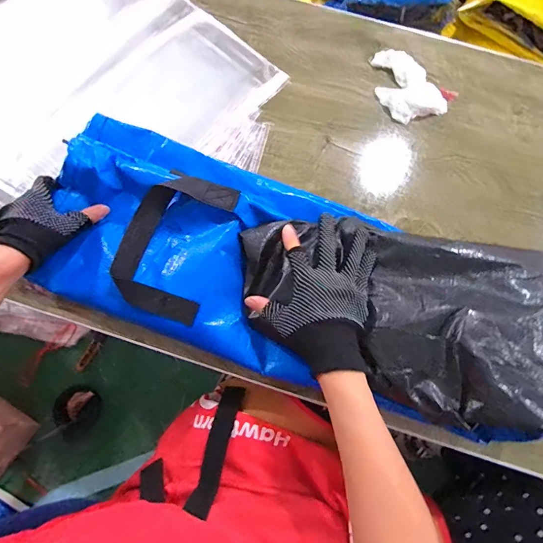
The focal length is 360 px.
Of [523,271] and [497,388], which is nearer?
[497,388]

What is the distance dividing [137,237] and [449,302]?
0.367 meters

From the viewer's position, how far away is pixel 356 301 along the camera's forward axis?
37.3 cm

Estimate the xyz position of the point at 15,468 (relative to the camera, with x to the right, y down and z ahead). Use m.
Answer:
(-0.561, 0.434, 0.821)

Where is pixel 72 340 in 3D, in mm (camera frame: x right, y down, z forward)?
(-498, 175, 935)

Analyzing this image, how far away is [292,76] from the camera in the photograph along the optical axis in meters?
0.560

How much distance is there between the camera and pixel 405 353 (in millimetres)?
363

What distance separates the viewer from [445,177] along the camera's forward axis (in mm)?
507

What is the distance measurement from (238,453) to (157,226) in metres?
0.306

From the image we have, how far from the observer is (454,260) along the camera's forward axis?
398 mm

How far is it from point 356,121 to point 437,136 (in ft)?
0.406

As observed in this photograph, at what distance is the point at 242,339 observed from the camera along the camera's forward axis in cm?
43.2

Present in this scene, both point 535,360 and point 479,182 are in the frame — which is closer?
point 535,360

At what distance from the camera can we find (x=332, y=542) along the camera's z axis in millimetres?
405

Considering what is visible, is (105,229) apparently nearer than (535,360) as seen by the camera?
No

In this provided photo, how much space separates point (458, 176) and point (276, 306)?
343 millimetres

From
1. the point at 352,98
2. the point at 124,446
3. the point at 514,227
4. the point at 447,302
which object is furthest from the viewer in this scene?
the point at 124,446

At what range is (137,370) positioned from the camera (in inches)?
35.93

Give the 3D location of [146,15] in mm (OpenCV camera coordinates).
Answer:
(-202, -419, 609)

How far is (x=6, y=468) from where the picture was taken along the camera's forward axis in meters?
0.812

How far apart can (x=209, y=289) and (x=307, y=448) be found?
0.252 metres

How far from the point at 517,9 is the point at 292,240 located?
76.4 centimetres

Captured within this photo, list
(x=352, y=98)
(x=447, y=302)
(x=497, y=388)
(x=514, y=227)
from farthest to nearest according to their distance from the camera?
1. (x=352, y=98)
2. (x=514, y=227)
3. (x=447, y=302)
4. (x=497, y=388)
